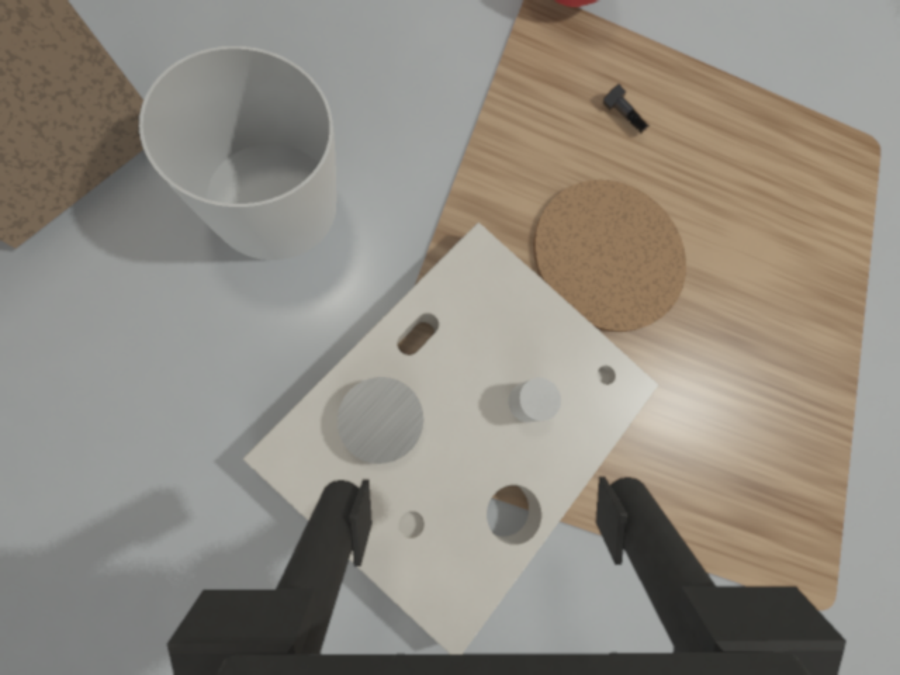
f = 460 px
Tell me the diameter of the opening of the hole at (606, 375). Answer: about 0.010 metres
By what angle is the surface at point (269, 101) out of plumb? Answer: about 3°
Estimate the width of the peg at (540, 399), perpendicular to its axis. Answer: about 0.020 metres
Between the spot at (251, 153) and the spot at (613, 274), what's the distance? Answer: about 0.213 metres
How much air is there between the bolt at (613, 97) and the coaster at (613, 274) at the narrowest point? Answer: about 0.037 metres
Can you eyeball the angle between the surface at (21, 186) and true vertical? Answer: about 12°
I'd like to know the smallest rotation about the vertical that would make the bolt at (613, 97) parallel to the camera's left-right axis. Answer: about 48°
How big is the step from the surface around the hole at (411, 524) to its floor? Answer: about 0.005 metres
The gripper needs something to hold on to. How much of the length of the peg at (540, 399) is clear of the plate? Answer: about 0.019 metres
